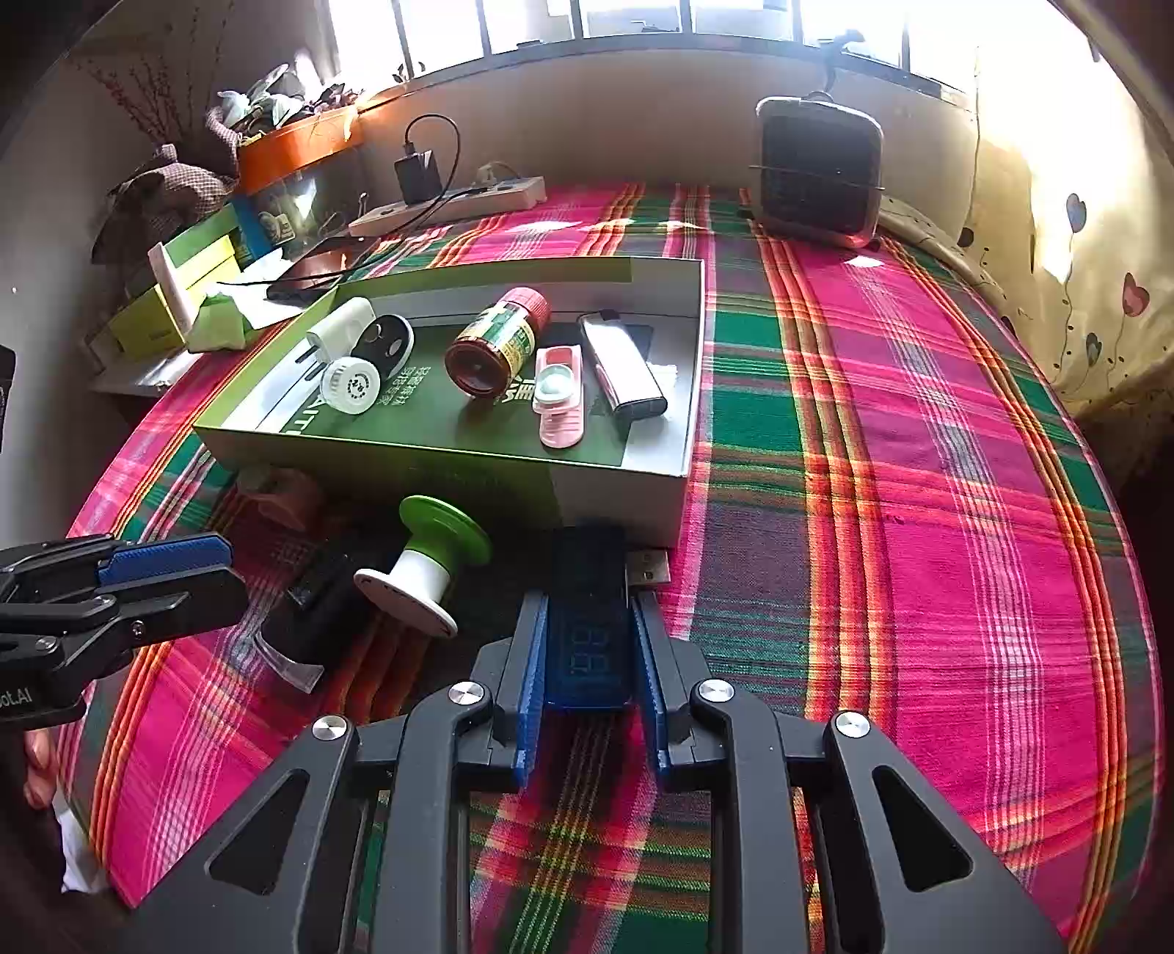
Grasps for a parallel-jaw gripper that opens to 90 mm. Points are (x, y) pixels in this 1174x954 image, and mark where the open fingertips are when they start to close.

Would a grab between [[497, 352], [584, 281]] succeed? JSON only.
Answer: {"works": false, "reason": "finger_hits_object"}

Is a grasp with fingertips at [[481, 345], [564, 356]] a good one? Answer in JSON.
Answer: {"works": true}

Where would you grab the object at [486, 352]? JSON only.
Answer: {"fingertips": [[451, 412], [568, 317]]}

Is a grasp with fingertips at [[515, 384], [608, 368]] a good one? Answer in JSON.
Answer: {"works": false, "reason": "blocked"}

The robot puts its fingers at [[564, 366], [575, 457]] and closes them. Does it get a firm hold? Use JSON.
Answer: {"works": true}

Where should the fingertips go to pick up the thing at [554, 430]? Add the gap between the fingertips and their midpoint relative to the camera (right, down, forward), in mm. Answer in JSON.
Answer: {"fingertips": [[516, 412], [610, 403]], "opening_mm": 39, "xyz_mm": [-9, -35, 184]}

